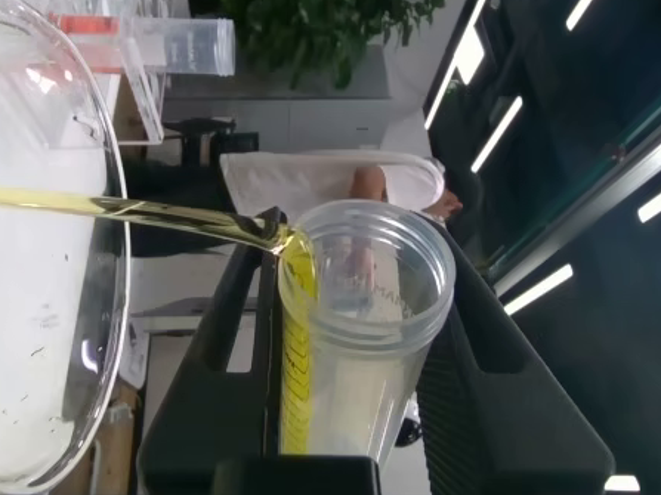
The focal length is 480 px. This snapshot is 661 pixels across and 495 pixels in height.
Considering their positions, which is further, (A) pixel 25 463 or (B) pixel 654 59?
(B) pixel 654 59

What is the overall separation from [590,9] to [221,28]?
405.2 cm

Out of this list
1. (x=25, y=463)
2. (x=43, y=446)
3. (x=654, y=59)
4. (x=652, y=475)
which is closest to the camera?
(x=25, y=463)

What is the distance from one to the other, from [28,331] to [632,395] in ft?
13.579

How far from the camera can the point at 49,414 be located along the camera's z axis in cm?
29.6

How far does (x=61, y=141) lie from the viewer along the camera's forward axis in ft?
1.039

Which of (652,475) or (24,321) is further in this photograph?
(652,475)

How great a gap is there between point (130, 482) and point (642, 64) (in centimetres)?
413.4

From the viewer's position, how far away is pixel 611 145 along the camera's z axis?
3.055 meters

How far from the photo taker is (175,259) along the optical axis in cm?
197.2

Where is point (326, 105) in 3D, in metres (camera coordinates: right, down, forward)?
(-0.034, -0.977, 3.310)

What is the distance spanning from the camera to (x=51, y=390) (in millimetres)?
299

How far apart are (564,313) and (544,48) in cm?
216.9

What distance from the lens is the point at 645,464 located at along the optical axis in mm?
3498

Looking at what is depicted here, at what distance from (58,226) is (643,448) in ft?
13.905

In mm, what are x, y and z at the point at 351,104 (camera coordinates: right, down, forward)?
(139, -985, 3312)

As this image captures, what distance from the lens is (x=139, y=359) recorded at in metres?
1.979

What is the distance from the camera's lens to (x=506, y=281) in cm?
447.3

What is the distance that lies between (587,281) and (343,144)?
2.177 metres

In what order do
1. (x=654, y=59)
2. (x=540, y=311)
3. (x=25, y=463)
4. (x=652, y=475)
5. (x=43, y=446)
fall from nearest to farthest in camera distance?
1. (x=25, y=463)
2. (x=43, y=446)
3. (x=654, y=59)
4. (x=652, y=475)
5. (x=540, y=311)

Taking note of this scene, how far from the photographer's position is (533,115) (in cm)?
411.0

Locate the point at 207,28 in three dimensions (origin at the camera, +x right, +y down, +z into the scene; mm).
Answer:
(-67, -120, 258)

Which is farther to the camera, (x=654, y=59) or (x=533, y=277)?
(x=533, y=277)
